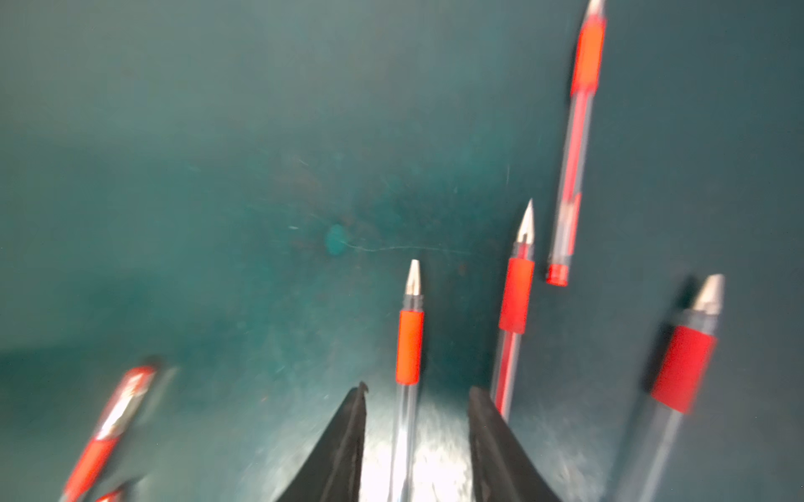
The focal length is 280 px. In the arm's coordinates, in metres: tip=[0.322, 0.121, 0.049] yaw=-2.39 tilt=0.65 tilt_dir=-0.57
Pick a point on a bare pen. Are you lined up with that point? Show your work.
Bare pen: pixel (410, 343)
Going straight down, the gripper lands at: (428, 374)
Gap right in the picture ≈ -0.007 m
Gap up in the picture ≈ 0.015 m
Picture right, in the arm's axes = (cos(yaw), sin(yaw)) = (cos(-2.39), sin(-2.39)) = (-0.731, -0.683)
Picture up, in the arm's axes = (-sin(yaw), cos(yaw)) = (0.683, -0.731)
Move = gap right × picture right + gap up × picture up = -0.007 × (-0.731, -0.683) + 0.015 × (0.683, -0.731) = (0.015, -0.006) m
Goal = tip + move = (0.322, 0.121) + (0.015, -0.006) = (0.337, 0.115) m
Distance to move = √(0.015² + (-0.006)²) = 0.016 m
Lined up (within 0.02 m)? 0.016 < 0.02, so yes
